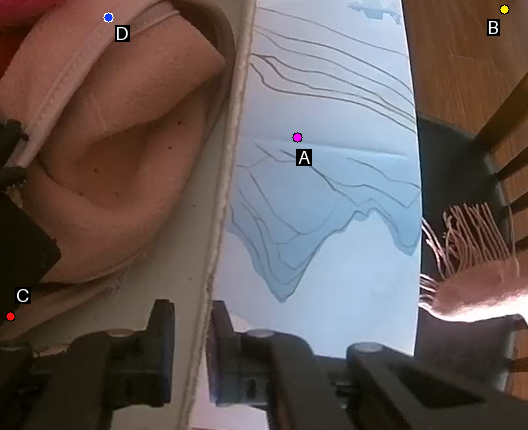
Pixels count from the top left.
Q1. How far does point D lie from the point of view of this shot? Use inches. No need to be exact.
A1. 7 in

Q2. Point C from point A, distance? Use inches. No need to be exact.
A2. 6 in

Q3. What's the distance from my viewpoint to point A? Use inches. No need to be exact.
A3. 10 in

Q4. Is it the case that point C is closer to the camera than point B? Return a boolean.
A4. True

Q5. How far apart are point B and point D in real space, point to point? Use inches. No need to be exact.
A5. 64 in

